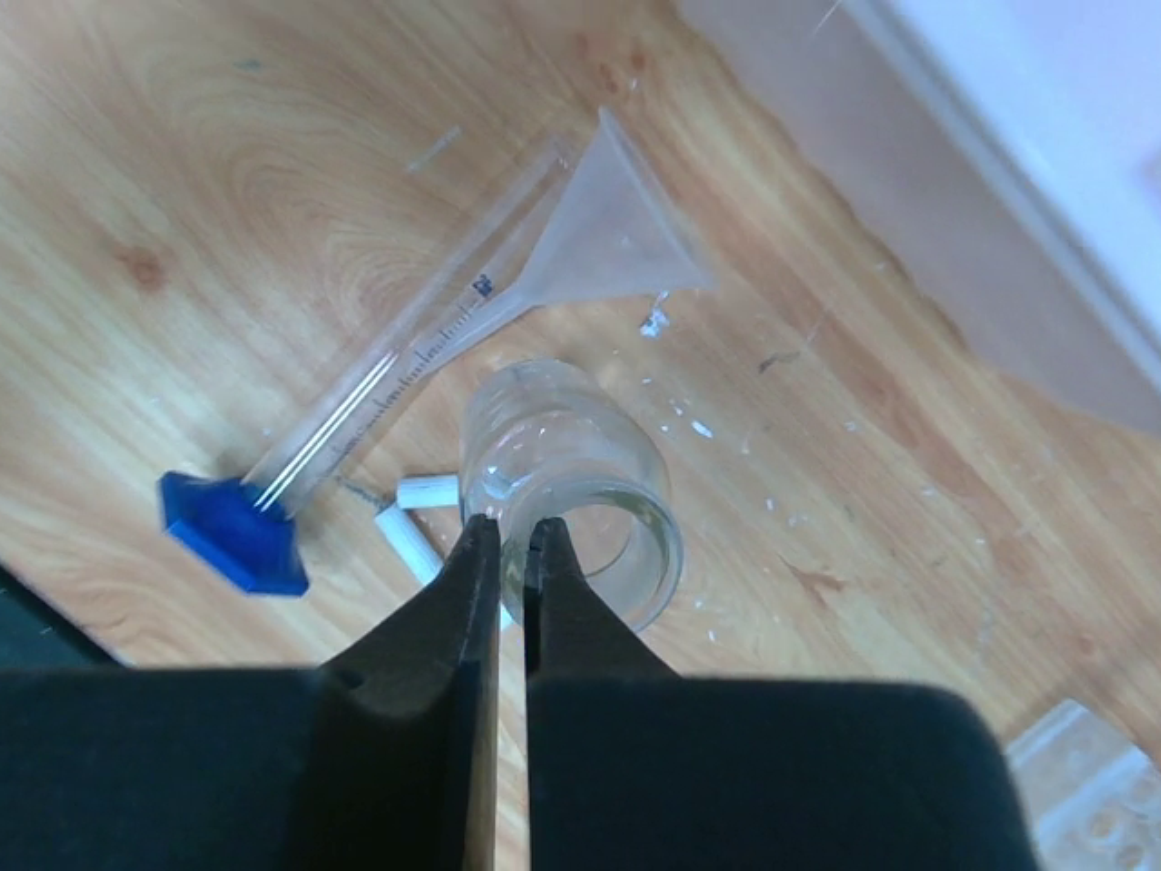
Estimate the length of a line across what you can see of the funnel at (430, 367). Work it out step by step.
Real size ≈ 18.6 cm
Opposite edges: (192, 551), (661, 191)
Size in the image = √((661 - 192)² + (551 - 191)²) = 591 px
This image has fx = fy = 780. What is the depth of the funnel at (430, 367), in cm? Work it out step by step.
Depth = focal length × real size / size in the image = 780 × 18.6 / 591 = 24.5 cm
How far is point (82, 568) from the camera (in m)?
0.278
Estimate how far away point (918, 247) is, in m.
0.225
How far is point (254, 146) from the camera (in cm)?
25.4
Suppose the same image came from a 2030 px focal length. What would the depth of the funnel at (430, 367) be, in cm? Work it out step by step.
Depth = focal length × real size / size in the image = 2030 × 18.6 / 591 = 63.9 cm
